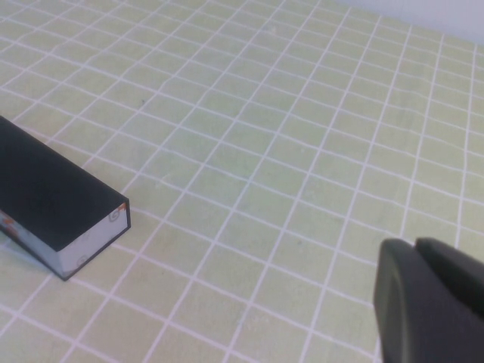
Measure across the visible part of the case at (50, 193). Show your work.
Real span ≈ 7.8 cm
Opposite edges: (18, 242), (71, 162)
Span in the image = √((71 − 18)² + (242 − 162)²) = 96 px
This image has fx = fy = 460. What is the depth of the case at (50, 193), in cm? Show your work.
Distance from the camera = focal length × real span ÷ span in the image = 460 × 7.8 ÷ 96 = 37.4 cm
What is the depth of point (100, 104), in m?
0.532
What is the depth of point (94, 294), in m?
0.358
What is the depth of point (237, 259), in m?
0.393
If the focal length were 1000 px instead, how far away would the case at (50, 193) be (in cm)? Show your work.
Distance from the camera = focal length × real span ÷ span in the image = 1000 × 7.8 ÷ 96 = 81.2 cm
